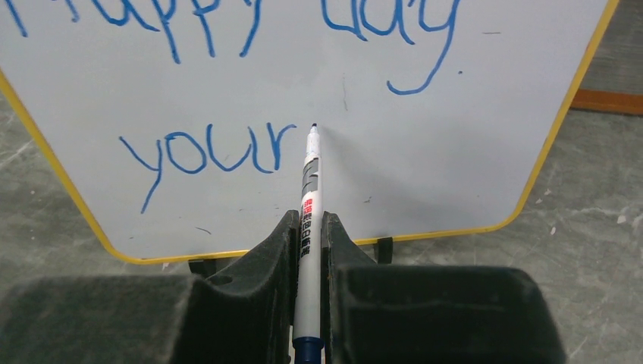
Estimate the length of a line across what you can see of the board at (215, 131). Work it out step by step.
Actual span ≈ 34.9 cm
Edge pixels: (29, 131), (556, 131)
Span in pixels = 556 - 29 = 527 px
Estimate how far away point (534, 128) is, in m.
0.234
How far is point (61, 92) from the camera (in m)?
0.187
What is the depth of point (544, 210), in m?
0.331
